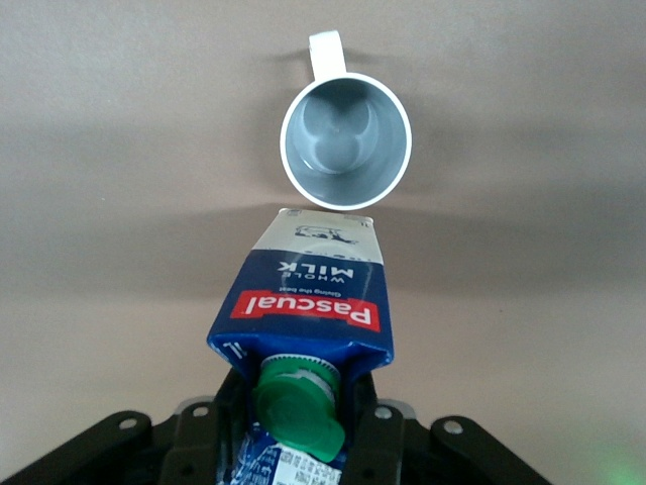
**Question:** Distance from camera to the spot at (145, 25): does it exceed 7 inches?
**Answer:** yep

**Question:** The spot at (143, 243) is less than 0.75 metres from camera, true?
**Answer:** yep

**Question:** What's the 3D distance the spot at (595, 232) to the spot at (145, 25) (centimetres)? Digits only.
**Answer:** 43.0

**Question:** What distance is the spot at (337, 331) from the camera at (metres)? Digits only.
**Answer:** 0.134

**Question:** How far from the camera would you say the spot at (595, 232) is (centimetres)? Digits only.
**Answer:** 36.9

